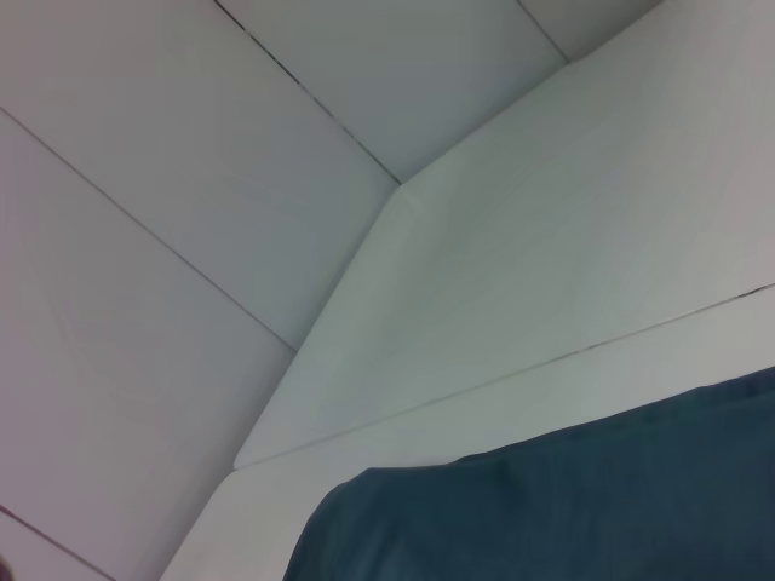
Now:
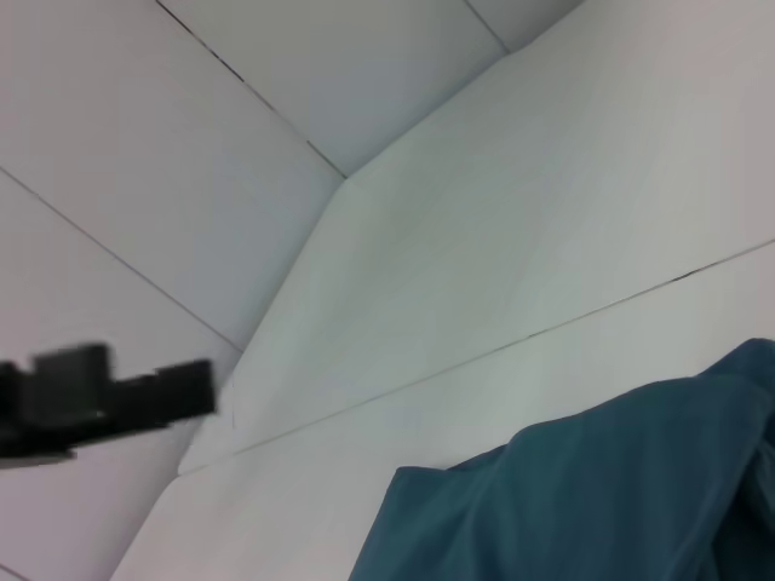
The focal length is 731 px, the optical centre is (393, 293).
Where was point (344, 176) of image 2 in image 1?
[398, 182]
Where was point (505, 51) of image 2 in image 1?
[565, 61]
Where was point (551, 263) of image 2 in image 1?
[612, 275]
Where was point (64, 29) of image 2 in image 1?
[136, 35]
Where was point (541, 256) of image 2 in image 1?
[601, 268]
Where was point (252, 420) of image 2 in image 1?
[306, 419]
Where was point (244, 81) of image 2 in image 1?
[304, 88]
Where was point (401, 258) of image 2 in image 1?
[456, 265]
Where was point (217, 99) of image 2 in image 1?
[278, 105]
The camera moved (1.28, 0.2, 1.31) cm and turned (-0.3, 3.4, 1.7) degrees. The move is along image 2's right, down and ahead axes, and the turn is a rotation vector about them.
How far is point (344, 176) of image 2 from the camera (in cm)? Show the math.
In image 1: (398, 182)
Lens distortion: small
With the camera's turn undone = (398, 182) rotated by (0.3, -3.4, -1.7) degrees = (351, 178)
Parallax in x = 351 − 344 = 7 px, too small to triangulate
Estimated depth ≈ 129.9 cm
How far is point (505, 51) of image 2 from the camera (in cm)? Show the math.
In image 1: (565, 61)
Lens distortion: small
With the camera's turn undone = (565, 61) rotated by (0.3, -3.4, -1.7) degrees = (513, 55)
Parallax in x = 513 − 505 = 8 px, too small to triangulate
Estimated depth ≈ 100.9 cm
